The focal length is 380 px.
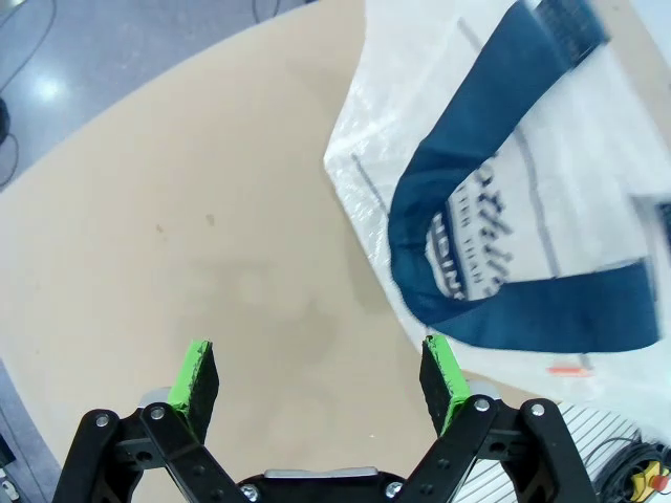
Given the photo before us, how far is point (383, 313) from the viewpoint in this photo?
0.403 meters

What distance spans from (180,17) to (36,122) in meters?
0.717

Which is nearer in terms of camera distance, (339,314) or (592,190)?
(592,190)

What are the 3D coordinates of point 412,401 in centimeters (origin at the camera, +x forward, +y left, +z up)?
(40.1, -7.8, -14.7)

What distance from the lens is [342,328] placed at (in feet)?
1.311

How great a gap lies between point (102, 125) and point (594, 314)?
0.525 meters

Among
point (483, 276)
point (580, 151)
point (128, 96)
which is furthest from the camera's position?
point (128, 96)

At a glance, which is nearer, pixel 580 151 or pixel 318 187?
pixel 580 151

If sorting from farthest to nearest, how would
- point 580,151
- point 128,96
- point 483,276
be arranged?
point 128,96, point 483,276, point 580,151

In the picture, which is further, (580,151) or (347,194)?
(347,194)

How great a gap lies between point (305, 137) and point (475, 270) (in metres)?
0.255

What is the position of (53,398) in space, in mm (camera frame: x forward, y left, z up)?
(367, 373, -165)

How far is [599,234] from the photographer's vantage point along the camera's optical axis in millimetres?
140

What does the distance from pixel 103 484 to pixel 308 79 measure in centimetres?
43.7

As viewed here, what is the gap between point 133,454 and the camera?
9.1 centimetres

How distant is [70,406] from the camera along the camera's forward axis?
0.369 m

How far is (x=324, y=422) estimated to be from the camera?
394 mm

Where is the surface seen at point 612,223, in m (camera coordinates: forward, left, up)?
(0.132, -0.115, 0.020)

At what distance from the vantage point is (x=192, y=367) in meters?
0.122

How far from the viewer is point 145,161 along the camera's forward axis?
0.389 m

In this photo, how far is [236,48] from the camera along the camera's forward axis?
0.401 m

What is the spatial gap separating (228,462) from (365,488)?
1.230 ft

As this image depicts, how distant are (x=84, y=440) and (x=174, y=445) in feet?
0.093
